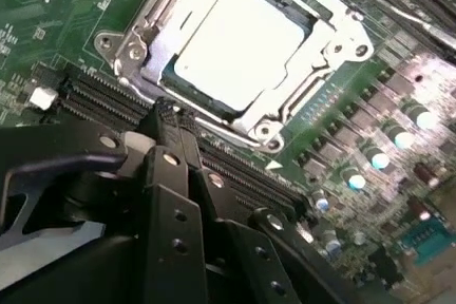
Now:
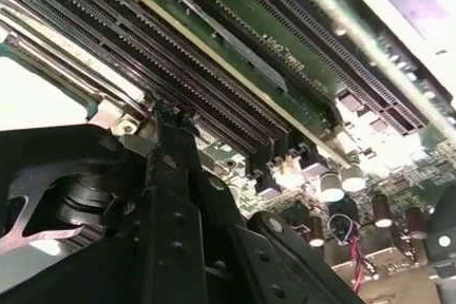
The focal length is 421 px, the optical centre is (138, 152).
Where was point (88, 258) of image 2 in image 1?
on the gripper
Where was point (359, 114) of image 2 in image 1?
out of view
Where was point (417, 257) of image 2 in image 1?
out of view
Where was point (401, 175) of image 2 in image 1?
out of view
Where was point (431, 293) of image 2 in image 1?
out of view
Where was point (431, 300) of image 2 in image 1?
out of view
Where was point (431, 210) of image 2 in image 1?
out of view
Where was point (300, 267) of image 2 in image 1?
on the gripper
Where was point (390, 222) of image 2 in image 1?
out of view
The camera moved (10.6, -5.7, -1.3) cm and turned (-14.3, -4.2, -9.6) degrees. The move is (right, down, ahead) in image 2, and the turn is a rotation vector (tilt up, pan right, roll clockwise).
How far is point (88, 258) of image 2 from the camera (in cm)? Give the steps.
In image 1: it moves with the camera, so can't triangulate
Estimated depth ~ 7.8 cm
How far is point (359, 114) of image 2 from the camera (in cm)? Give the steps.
In image 1: out of view, so can't triangulate
Estimated depth ~ 14.3 cm
